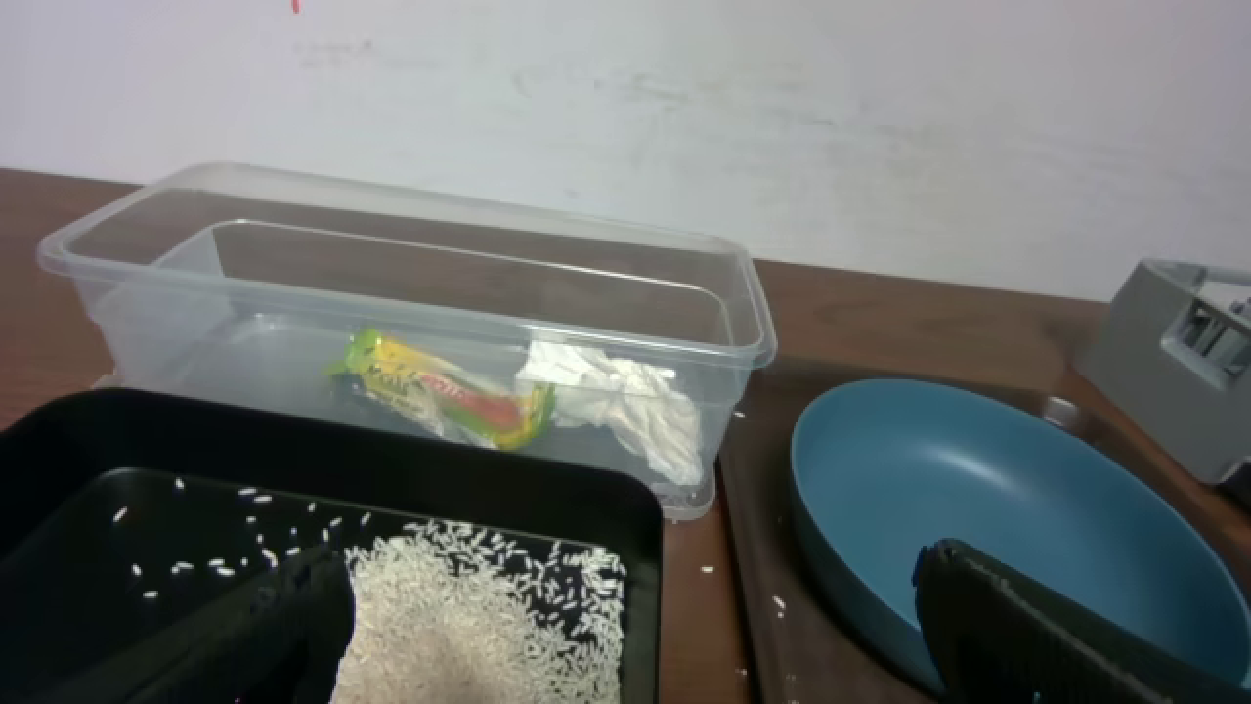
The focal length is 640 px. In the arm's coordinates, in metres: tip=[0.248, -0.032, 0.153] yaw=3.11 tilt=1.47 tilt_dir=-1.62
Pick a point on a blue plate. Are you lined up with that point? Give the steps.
Blue plate: at (927, 466)
Going straight down, the gripper lands: below the picture
Error right in the picture: about 0.207 m
Error up in the picture: about 0.225 m
Picture right, in the arm's axes = (cos(yaw), sin(yaw)) = (cos(3.11), sin(3.11)) = (-1.000, 0.032)
Picture up, in the arm's axes = (-sin(yaw), cos(yaw)) = (-0.032, -1.000)
Move = error right * picture right + error up * picture up = 0.207 * (-1.000, 0.032) + 0.225 * (-0.032, -1.000) = (-0.214, -0.218) m
New position = tip + move = (0.248, -0.032) + (-0.214, -0.218) = (0.034, -0.250) m
Length of the move = sqrt((-0.214)^2 + (-0.218)^2) = 0.305 m
Lined up (within 0.02 m)? 0.305 >= 0.02, so no
